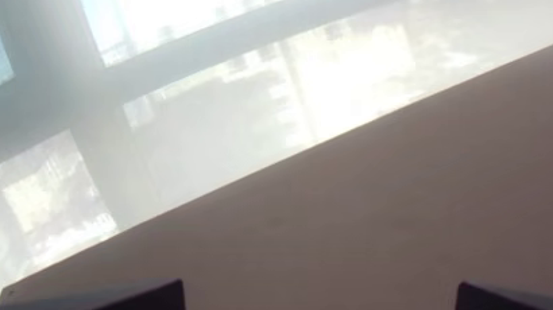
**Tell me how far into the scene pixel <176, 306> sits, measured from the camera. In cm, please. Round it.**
10 cm.

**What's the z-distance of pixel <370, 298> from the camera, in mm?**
262 mm.

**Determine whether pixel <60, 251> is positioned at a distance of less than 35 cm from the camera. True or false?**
False.

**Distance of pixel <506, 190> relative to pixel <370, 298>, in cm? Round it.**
14 cm.

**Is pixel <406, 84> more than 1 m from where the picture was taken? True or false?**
False.

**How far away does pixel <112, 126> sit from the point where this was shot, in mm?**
653 mm.

